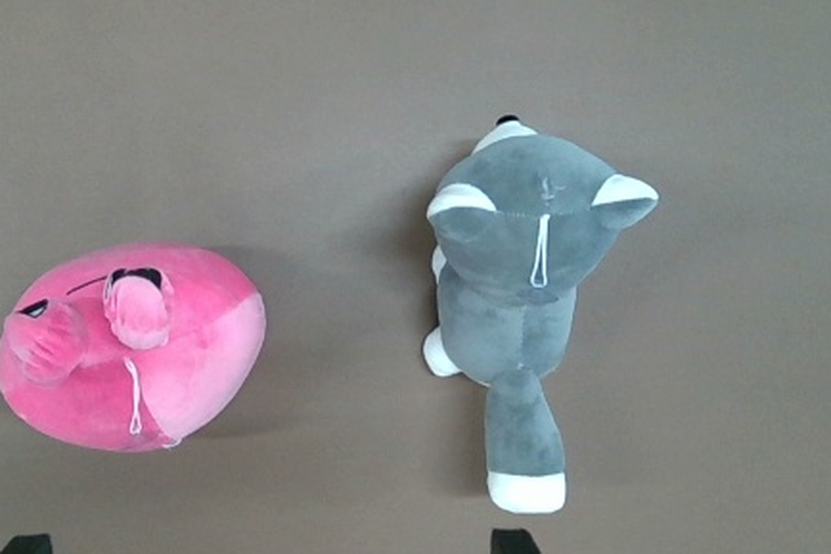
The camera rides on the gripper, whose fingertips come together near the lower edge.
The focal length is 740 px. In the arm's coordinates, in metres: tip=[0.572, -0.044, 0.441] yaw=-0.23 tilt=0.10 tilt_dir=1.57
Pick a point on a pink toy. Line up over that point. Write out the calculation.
Pink toy: at (131, 346)
Going straight down, the gripper lands at: (317, 338)
Offset right in the image ≈ -0.107 m
Offset up in the image ≈ 0.014 m
Image right, in the arm's axes = (cos(yaw), sin(yaw)) = (cos(-0.23), sin(-0.23)) = (0.974, -0.228)
Image up, in the arm's axes = (-sin(yaw), cos(yaw)) = (0.228, 0.974)
Move = offset right · image right + offset up · image up = -0.107 · (0.974, -0.228) + 0.014 · (0.228, 0.974) = (-0.101, 0.038) m
Target = tip + move = (0.572, -0.044) + (-0.101, 0.038) = (0.471, -0.006) m
Length of the move = √((-0.101)² + 0.038²) = 0.108 m
Lined up already (within 0.02 m)? 0.108 ≥ 0.02, so no
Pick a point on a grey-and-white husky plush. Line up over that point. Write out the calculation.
Grey-and-white husky plush: at (525, 282)
Going straight down, the gripper lands at: (317, 338)
Offset right in the image ≈ 0.136 m
Offset up in the image ≈ 0.048 m
Image right, in the arm's axes = (cos(yaw), sin(yaw)) = (cos(-0.23), sin(-0.23)) = (0.974, -0.228)
Image up, in the arm's axes = (-sin(yaw), cos(yaw)) = (0.228, 0.974)
Move = offset right · image right + offset up · image up = 0.136 · (0.974, -0.228) + 0.048 · (0.228, 0.974) = (0.143, 0.016) m
Target = tip + move = (0.572, -0.044) + (0.143, 0.016) = (0.715, -0.028) m
Length of the move = √(0.143² + 0.016²) = 0.144 m
Lined up already (within 0.02 m)? 0.144 ≥ 0.02, so no
